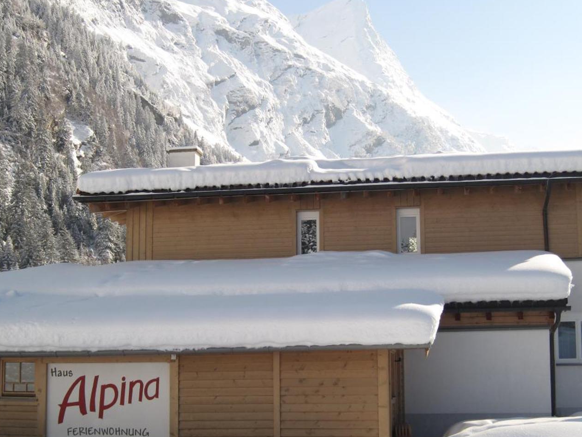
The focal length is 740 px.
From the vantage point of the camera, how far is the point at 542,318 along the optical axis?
51.0ft

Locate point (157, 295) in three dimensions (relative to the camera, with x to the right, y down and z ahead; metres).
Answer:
(-2.89, 1.67, 15.93)

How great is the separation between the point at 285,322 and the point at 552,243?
808 cm

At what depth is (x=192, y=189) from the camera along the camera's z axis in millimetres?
19236

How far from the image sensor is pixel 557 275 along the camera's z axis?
14.9 m

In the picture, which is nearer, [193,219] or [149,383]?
[149,383]

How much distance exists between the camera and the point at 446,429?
50.6 feet

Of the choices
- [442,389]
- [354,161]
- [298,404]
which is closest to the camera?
[298,404]

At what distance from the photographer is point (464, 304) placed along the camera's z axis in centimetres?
1500

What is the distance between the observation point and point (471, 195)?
60.5ft

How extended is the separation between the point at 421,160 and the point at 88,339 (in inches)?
366

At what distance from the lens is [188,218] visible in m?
19.8

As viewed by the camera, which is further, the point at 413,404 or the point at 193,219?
the point at 193,219

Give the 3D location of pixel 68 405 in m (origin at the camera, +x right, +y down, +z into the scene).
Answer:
(-4.33, 3.65, 14.29)

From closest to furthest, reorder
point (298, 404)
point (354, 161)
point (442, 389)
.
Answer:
1. point (298, 404)
2. point (442, 389)
3. point (354, 161)

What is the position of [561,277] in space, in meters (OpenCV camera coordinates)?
(5.47, 1.20, 14.90)

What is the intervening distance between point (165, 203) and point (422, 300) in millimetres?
8697

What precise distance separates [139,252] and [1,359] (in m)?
5.77

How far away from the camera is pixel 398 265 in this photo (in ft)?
53.9

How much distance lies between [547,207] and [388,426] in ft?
26.1

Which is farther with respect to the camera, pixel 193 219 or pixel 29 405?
pixel 193 219

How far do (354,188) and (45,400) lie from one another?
867cm

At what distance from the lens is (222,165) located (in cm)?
1981
